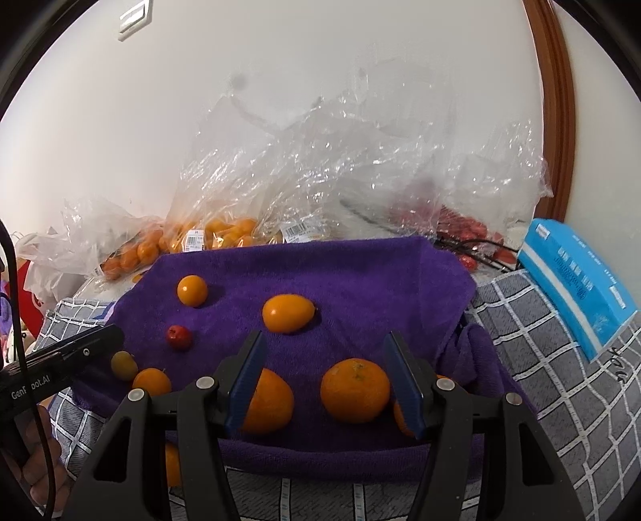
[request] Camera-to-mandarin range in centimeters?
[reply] 12.6 cm
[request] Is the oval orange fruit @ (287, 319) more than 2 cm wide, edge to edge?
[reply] Yep
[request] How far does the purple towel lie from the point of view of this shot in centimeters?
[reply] 25.1 cm
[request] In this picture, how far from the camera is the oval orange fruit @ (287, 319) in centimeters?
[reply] 19.0 cm
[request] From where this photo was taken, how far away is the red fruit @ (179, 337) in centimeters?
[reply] 18.4 cm
